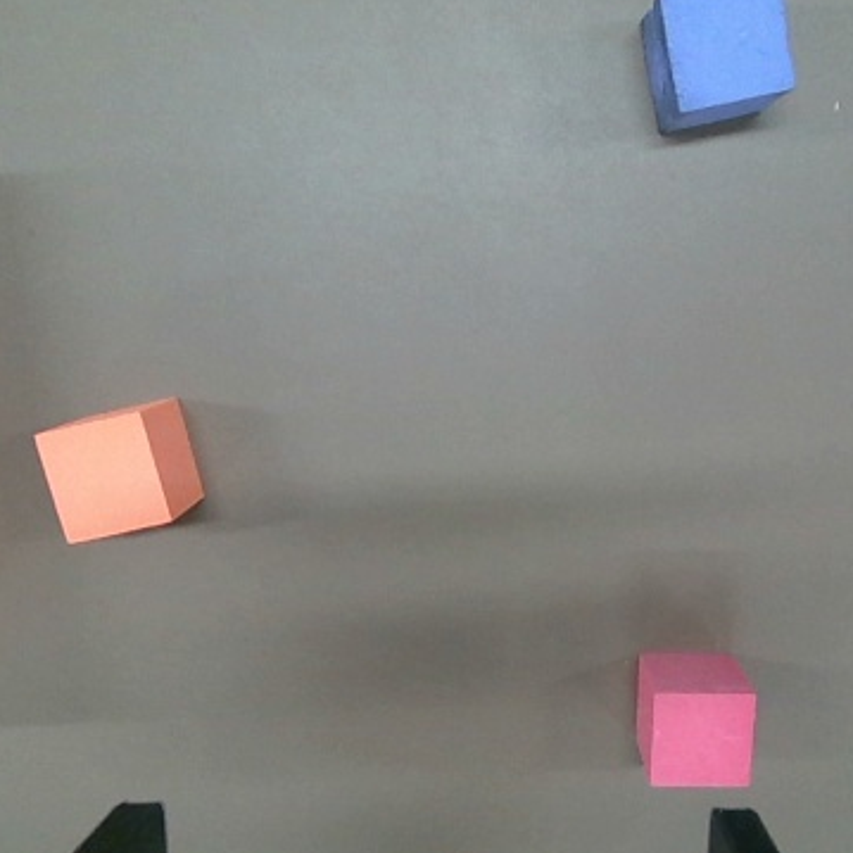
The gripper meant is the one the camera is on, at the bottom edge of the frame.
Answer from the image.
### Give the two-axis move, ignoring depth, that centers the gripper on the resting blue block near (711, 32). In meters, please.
Right: 0.113 m / up: 0.254 m.

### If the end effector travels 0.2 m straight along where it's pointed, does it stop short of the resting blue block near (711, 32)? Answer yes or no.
Yes.

